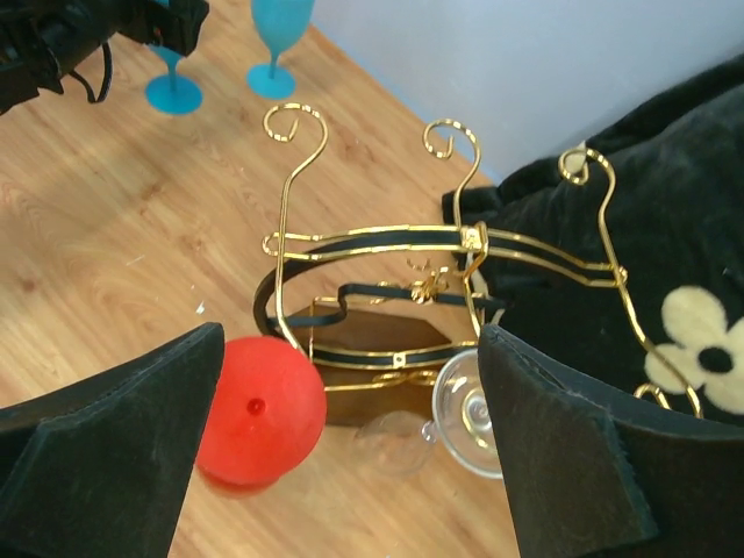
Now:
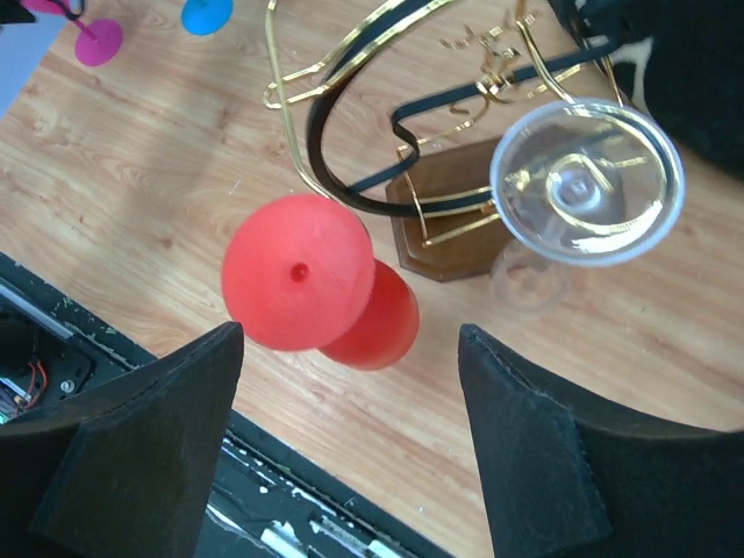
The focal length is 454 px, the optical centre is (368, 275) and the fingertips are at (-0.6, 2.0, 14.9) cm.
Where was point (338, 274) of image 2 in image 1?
[290, 420]
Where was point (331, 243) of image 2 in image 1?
[292, 391]
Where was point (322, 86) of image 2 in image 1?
[313, 254]
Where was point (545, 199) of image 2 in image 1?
[461, 407]
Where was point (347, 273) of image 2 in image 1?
[298, 422]
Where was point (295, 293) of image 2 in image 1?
[247, 424]
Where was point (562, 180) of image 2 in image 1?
[473, 402]
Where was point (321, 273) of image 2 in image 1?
[275, 414]
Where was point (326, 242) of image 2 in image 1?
[288, 388]
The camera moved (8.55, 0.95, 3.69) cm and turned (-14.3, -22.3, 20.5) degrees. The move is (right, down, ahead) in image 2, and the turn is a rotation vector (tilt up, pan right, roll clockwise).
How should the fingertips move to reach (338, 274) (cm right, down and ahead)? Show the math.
In image 1: (290, 420)
Lens distortion: small
Corrected for the turn = (290, 420) rotated by (14.3, 22.3, -20.5) degrees = (501, 291)
Disparity in x = 501 − 338 = 163 px
Pixels from centre = 501 − 368 = 133 px
Depth = (focal length × move right − pixels from centre × move ahead) / disparity = (454 × 8.55 − 133 × 3.69) / 163 = (3881.7 − 490.77) / 163 = 3390.93 / 163 = 20.8 cm
Right of the camera = (x − centre x) × depth / focal length = (338 − 368) × 20.8 / 454 = -1.4 cm
Down from the camera = (y − centre y) × depth / focal length = (274 − 275) × 20.8 / 454 = 0.0 cm
From the fingertips = (right, down, depth) − fingertips = (-1.4, 0.0, 20.8) − (-0.6, 2.0, 14.9) = (-0.8, -2.0, 5.9) cm
Is that point where the fingertips would close? no
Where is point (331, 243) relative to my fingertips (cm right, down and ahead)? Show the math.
In image 1: (292, 391)
Lens distortion: small
Corrected for the turn = (292, 391) rotated by (14.3, 22.3, -20.5) degrees = (493, 265)
Disparity in x = 493 − 331 = 162 px
Pixels from centre = 493 − 368 = 125 px
Depth = (focal length × move right − pixels from centre × move ahead) / disparity = (454 × 8.55 − 125 × 3.69) / 162 = (3881.7 − 461.25) / 162 = 3420.45 / 162 = 21.1 cm
Right of the camera = (x − centre x) × depth / focal length = (331 − 368) × 21.1 / 454 = -1.7 cm
Down from the camera = (y − centre y) × depth / focal length = (243 − 275) × 21.1 / 454 = -1.5 cm
From the fingertips = (right, down, depth) − fingertips = (-1.7, -1.5, 21.1) − (-0.6, 2.0, 14.9) = (-1.1, -3.5, 6.2) cm
Is that point where the fingertips would close? no
